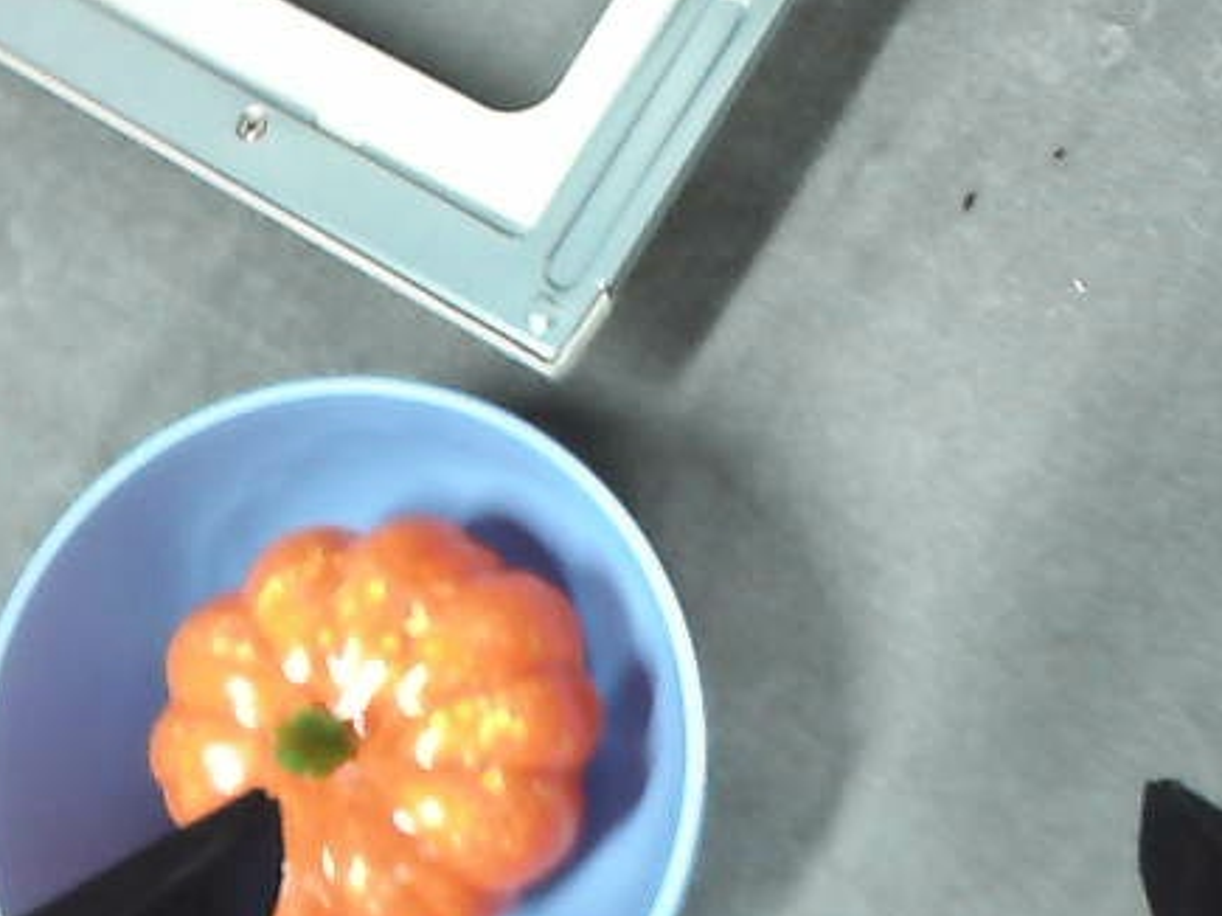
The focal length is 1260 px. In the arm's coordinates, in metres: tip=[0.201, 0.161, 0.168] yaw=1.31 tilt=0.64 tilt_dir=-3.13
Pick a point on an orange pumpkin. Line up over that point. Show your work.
Orange pumpkin: pixel (389, 678)
Where the gripper would land: (844, 831)
Offset right in the image ≈ -0.075 m
Offset up in the image ≈ 0.025 m
Image right, in the arm's axes = (cos(yaw), sin(yaw)) = (cos(1.31), sin(1.31)) = (0.258, 0.966)
Image up, in the arm's axes = (-sin(yaw), cos(yaw)) = (-0.966, 0.258)
Move = offset right × image right + offset up × image up = -0.075 × (0.258, 0.966) + 0.025 × (-0.966, 0.258) = (-0.043, -0.066) m
Target = tip + move = (0.201, 0.161) + (-0.043, -0.066) = (0.158, 0.095) m
Distance to move = √((-0.043)² + (-0.066)²) = 0.079 m
Lined up before moving (within 0.02 m)? 0.079 ≥ 0.02, so no
